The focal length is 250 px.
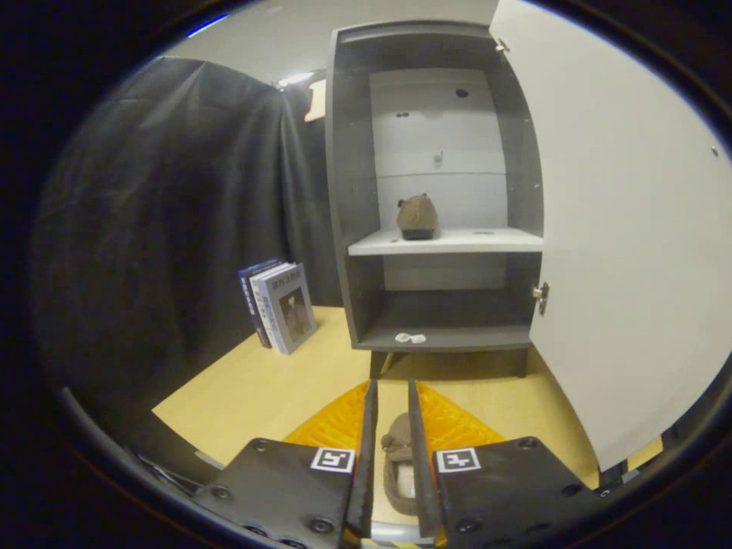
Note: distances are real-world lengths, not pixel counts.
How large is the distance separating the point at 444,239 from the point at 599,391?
0.36 m

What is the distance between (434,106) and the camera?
20.44 inches

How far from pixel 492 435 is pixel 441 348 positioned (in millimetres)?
355

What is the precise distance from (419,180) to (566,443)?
74.4 centimetres

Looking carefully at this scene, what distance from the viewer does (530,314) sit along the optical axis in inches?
16.47

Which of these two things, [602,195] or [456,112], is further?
[456,112]

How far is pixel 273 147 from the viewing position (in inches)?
39.19

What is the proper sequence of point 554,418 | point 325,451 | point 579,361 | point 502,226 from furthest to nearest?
1. point 502,226
2. point 554,418
3. point 579,361
4. point 325,451

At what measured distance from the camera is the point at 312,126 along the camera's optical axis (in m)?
0.93

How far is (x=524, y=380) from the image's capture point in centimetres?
40.0

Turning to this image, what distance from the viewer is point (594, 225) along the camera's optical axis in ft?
0.62

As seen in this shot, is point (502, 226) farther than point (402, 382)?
Yes

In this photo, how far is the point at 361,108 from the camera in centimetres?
46.8

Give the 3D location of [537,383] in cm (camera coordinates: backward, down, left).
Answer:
(-37.9, 26.1, -34.8)

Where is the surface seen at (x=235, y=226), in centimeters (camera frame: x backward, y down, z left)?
(-86.9, -21.4, 51.2)

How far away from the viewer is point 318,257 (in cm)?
104.7

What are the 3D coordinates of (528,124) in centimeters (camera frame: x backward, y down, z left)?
(-29.8, -31.9, -27.5)

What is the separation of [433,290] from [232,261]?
73.4cm

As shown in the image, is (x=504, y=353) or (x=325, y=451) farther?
(x=504, y=353)

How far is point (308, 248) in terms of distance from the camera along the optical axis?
1061 mm

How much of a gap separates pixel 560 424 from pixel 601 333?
25.6 cm

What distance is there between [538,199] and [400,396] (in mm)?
504

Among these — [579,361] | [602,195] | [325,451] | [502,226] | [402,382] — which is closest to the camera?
[325,451]
